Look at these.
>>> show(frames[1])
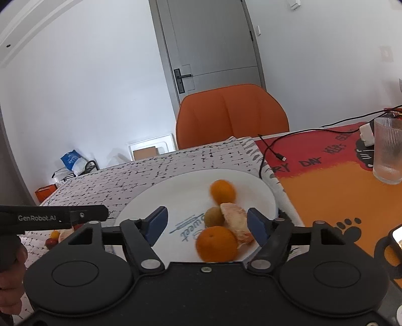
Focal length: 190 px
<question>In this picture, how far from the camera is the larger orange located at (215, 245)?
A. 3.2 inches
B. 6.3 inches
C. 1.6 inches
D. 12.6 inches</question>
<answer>B. 6.3 inches</answer>
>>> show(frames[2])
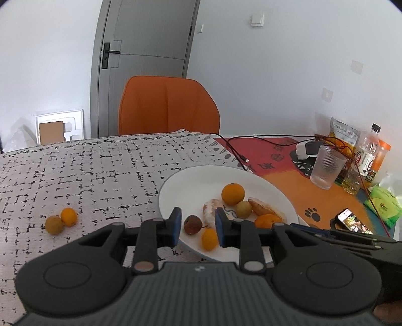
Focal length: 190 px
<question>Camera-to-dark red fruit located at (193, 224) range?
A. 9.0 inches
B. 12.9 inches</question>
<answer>A. 9.0 inches</answer>
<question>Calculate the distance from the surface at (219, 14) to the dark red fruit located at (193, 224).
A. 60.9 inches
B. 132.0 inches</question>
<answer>A. 60.9 inches</answer>
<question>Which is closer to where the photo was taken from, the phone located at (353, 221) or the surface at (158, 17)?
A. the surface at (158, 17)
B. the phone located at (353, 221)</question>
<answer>B. the phone located at (353, 221)</answer>
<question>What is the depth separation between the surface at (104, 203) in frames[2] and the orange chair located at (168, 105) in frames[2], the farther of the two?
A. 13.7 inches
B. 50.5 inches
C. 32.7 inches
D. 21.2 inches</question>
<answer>D. 21.2 inches</answer>
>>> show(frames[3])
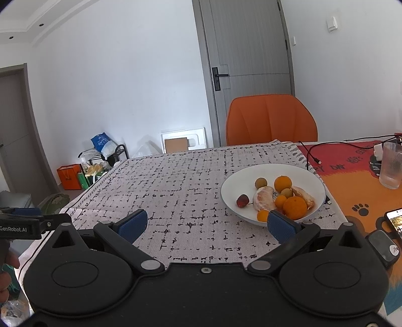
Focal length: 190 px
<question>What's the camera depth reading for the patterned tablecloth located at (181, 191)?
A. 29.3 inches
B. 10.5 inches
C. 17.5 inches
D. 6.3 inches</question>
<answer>C. 17.5 inches</answer>
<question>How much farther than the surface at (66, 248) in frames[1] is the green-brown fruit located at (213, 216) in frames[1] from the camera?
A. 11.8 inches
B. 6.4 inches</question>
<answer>B. 6.4 inches</answer>
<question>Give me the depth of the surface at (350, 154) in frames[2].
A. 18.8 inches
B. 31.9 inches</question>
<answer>A. 18.8 inches</answer>
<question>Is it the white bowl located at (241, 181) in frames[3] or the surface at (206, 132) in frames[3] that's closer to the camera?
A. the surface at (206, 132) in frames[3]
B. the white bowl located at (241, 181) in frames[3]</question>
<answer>B. the white bowl located at (241, 181) in frames[3]</answer>
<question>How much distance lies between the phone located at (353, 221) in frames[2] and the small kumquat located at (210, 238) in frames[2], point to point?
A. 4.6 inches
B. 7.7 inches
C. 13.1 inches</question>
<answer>C. 13.1 inches</answer>
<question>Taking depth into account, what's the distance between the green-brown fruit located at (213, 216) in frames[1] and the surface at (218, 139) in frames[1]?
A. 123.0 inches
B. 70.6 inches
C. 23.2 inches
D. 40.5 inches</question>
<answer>C. 23.2 inches</answer>
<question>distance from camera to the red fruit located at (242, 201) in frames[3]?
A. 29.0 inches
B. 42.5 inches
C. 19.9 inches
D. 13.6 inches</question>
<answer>D. 13.6 inches</answer>
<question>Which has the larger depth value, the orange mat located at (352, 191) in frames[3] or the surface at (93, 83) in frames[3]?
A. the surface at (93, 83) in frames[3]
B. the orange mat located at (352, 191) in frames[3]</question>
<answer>A. the surface at (93, 83) in frames[3]</answer>
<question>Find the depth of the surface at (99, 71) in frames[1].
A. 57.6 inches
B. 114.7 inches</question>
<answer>A. 57.6 inches</answer>
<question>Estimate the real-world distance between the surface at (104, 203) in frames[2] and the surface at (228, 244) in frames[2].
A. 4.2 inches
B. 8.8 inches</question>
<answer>B. 8.8 inches</answer>
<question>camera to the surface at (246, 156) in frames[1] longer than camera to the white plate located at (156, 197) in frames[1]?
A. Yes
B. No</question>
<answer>A. Yes</answer>
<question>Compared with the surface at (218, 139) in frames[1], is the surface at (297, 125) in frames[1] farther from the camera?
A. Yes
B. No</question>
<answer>A. Yes</answer>
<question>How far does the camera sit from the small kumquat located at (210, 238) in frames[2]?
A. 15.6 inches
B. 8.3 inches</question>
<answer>B. 8.3 inches</answer>
